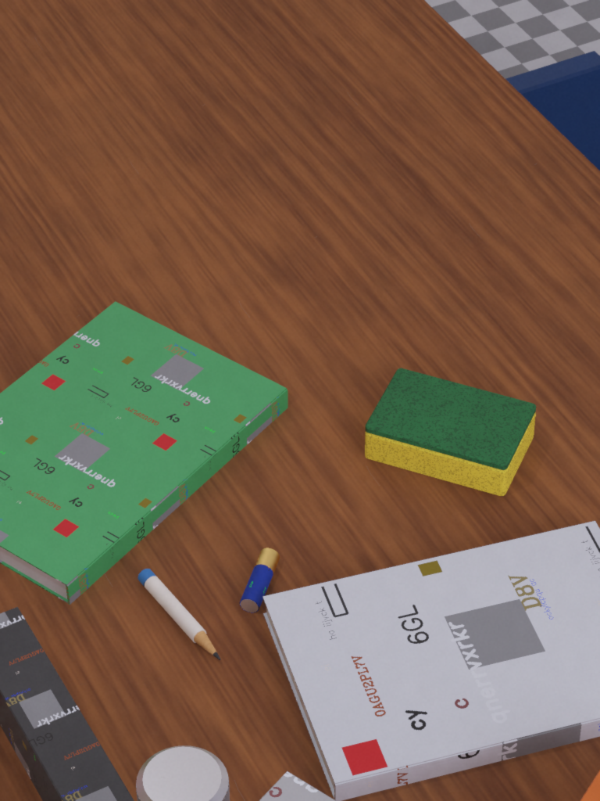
So how far away from us is the marker seen at (x=176, y=610) in this picture? (Unit: metres) Format: JSON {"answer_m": 1.54}
What's the camera depth reading for the battery seen at (x=259, y=580)? (Unit: metres) Format: JSON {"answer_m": 1.55}
What distance is there between the marker seen at (x=176, y=610) and the sponge seen at (x=450, y=431)? (Unit: metres) Format: JSON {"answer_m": 0.25}
